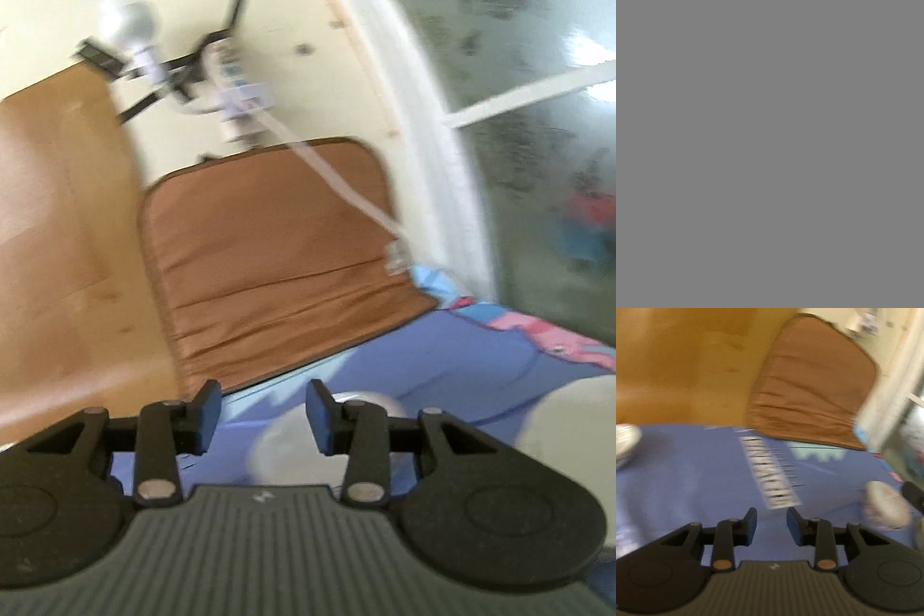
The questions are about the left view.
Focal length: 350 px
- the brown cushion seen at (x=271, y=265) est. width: 348 millimetres.
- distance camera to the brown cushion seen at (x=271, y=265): 503 millimetres.
